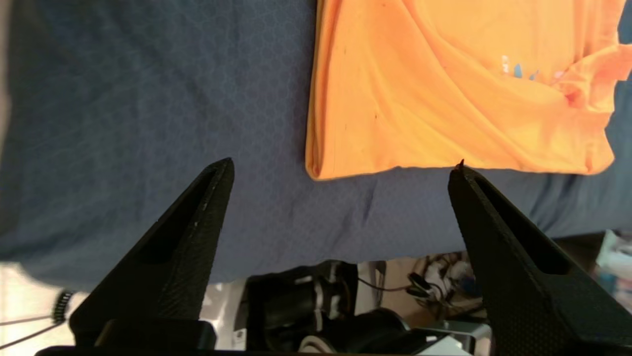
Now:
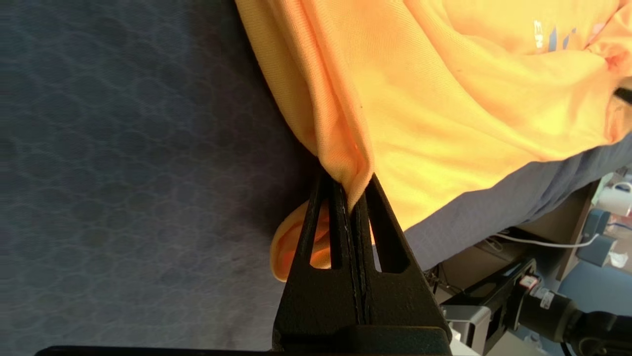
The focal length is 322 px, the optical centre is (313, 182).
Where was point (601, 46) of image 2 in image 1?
[560, 85]
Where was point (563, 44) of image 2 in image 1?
[529, 77]
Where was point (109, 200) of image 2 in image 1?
[265, 72]
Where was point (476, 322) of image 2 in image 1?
[478, 337]
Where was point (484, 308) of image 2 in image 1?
[485, 326]
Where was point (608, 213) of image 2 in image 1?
[616, 277]
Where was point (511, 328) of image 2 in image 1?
out of view
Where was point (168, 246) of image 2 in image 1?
[281, 111]
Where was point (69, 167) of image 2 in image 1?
[255, 49]
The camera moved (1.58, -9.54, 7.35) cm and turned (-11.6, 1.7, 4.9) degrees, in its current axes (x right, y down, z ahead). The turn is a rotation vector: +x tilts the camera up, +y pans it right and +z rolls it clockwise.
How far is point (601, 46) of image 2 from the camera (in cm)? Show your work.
In image 1: (560, 85)
Lens distortion: small
With the camera's turn undone = (560, 85) rotated by (11.6, -1.7, -4.9) degrees = (555, -11)
Shift in y = -11 - 46 = -57 px
Pixels from centre = -11 - 182 = -193 px
Depth = (focal length * move down - pixels from centre * move ahead) / shift = (322 * (-9.54) - (-193) * 7.35) / (-57) = (-3071.88 - (-1418.55)) / (-57) = -1653.33 / (-57) = 29.0 cm
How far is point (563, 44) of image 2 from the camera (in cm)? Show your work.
In image 1: (529, 77)
Lens distortion: small
With the camera's turn undone = (529, 77) rotated by (11.6, -1.7, -4.9) degrees = (523, -18)
Shift in y = -18 - 44 = -62 px
Pixels from centre = -18 - 182 = -200 px
Depth = (focal length * move down - pixels from centre * move ahead) / shift = (322 * (-9.54) - (-200) * 7.35) / (-62) = (-3071.88 - (-1470)) / (-62) = -1601.88 / (-62) = 25.8 cm
